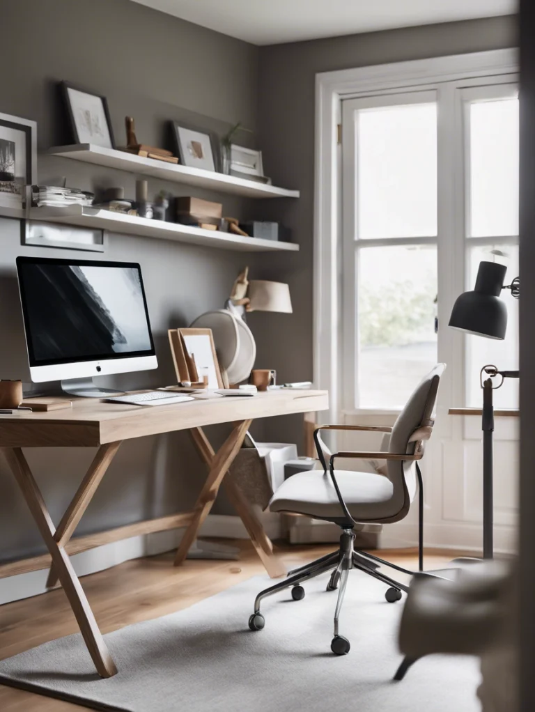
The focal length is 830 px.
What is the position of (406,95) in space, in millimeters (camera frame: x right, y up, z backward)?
(711, 1331, -4254)

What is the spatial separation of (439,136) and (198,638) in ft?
8.92

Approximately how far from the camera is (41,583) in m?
3.36

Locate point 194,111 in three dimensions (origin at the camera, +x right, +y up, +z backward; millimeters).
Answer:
(-369, 1230, -4176)

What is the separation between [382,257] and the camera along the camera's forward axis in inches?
171

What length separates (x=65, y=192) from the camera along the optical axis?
3.16m

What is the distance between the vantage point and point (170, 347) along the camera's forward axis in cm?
397

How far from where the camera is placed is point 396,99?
4.27 meters

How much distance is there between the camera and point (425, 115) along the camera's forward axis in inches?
168

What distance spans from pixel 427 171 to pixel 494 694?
145 inches

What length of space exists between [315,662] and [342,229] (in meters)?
2.46

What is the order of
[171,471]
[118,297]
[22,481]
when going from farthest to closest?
[171,471] → [118,297] → [22,481]

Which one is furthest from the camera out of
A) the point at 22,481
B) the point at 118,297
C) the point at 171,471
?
the point at 171,471

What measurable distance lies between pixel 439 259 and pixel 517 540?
11.5 feet

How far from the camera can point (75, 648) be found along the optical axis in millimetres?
2713

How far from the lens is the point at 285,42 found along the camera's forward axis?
4.48 m

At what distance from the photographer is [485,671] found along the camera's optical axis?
89 centimetres

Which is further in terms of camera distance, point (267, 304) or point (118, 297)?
point (267, 304)

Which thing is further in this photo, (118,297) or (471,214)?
(471,214)

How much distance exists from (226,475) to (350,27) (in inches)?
92.4

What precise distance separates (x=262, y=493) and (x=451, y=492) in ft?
3.35

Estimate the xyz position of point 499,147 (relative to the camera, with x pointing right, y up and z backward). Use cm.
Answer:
(115, 103, -411)

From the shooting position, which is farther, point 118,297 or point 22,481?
point 118,297
